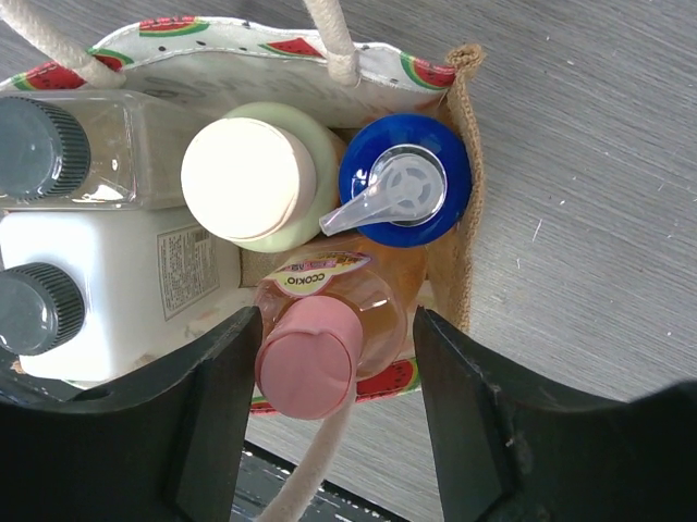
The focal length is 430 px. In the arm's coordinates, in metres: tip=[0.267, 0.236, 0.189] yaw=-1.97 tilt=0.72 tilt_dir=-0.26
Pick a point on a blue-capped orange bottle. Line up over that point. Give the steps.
Blue-capped orange bottle: pixel (403, 179)
Going straight down, the gripper lands at: (336, 317)
Offset right in the image: about 0.022 m
Offset up in the image: about 0.047 m
Image right, in the arm's axes = (cos(yaw), sin(yaw)) = (cos(-1.97), sin(-1.97)) = (-0.389, -0.921)
Image up, in the arm's axes = (-sin(yaw), cos(yaw)) = (0.921, -0.389)
Move = offset right * image right + offset up * image up = 0.022 * (-0.389, -0.921) + 0.047 * (0.921, -0.389) = (0.035, -0.039) m
New position = tip + move = (0.267, 0.236) + (0.035, -0.039) = (0.302, 0.197) m
Length of the move = sqrt(0.035^2 + (-0.039)^2) = 0.052 m
Already lined up (within 0.02 m)? 0.052 >= 0.02, so no
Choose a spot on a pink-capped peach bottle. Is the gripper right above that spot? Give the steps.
Pink-capped peach bottle: pixel (308, 357)
Going straight down, the gripper lands at: (336, 317)
Offset right in the image: about -0.004 m
Offset up in the image: about -0.004 m
Image right, in the arm's axes = (cos(yaw), sin(yaw)) = (cos(-1.97), sin(-1.97)) = (-0.389, -0.921)
Image up, in the arm's axes = (-sin(yaw), cos(yaw)) = (0.921, -0.389)
Move = offset right * image right + offset up * image up = -0.004 * (-0.389, -0.921) + (-0.004) * (0.921, -0.389) = (-0.002, 0.005) m
New position = tip + move = (0.267, 0.236) + (-0.002, 0.005) = (0.265, 0.241) m
Length of the move = sqrt((-0.002)^2 + 0.005^2) = 0.005 m
Lined up (within 0.02 m)? 0.005 < 0.02, so yes
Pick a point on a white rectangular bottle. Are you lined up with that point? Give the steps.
White rectangular bottle: pixel (98, 272)
Going straight down, the gripper lands at: (336, 317)
Offset right in the image: about -0.102 m
Offset up in the image: about 0.011 m
Image right, in the arm's axes = (cos(yaw), sin(yaw)) = (cos(-1.97), sin(-1.97)) = (-0.389, -0.921)
Image up, in the arm's axes = (-sin(yaw), cos(yaw)) = (0.921, -0.389)
Move = offset right * image right + offset up * image up = -0.102 * (-0.389, -0.921) + 0.011 * (0.921, -0.389) = (0.050, 0.090) m
New position = tip + move = (0.267, 0.236) + (0.050, 0.090) = (0.317, 0.326) m
Length of the move = sqrt(0.050^2 + 0.090^2) = 0.103 m
Lined up (within 0.02 m)? 0.103 >= 0.02, so no
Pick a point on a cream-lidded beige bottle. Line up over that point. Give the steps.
Cream-lidded beige bottle: pixel (248, 177)
Going straight down, the gripper lands at: (336, 317)
Offset right in the image: about -0.035 m
Offset up in the image: about 0.049 m
Image right, in the arm's axes = (cos(yaw), sin(yaw)) = (cos(-1.97), sin(-1.97)) = (-0.389, -0.921)
Image up, in the arm's axes = (-sin(yaw), cos(yaw)) = (0.921, -0.389)
Move = offset right * image right + offset up * image up = -0.035 * (-0.389, -0.921) + 0.049 * (0.921, -0.389) = (0.059, 0.013) m
New position = tip + move = (0.267, 0.236) + (0.059, 0.013) = (0.326, 0.249) m
Length of the move = sqrt(0.059^2 + 0.013^2) = 0.060 m
Already lined up (within 0.02 m)? 0.060 >= 0.02, so no
